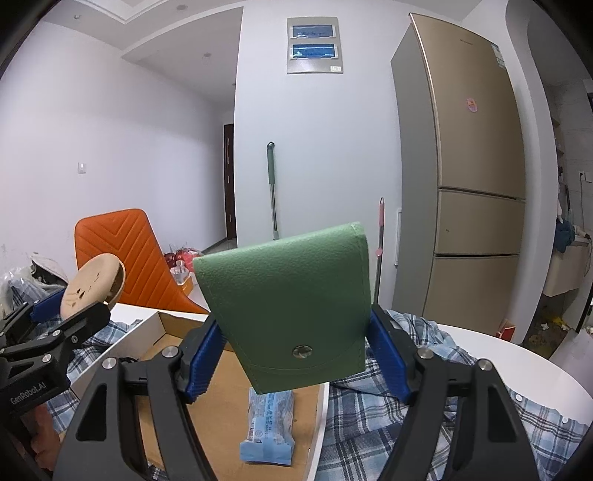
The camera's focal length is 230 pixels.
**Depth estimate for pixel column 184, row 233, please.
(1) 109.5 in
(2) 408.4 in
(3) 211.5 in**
(1) 109.5 in

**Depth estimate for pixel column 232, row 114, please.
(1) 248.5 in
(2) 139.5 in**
(2) 139.5 in

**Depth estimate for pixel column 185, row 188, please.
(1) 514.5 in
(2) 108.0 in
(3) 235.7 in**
(2) 108.0 in

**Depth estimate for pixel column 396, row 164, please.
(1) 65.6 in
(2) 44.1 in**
(2) 44.1 in

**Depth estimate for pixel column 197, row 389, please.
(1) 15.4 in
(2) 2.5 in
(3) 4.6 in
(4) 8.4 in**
(2) 2.5 in

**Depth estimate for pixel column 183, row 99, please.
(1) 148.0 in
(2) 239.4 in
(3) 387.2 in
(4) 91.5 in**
(4) 91.5 in

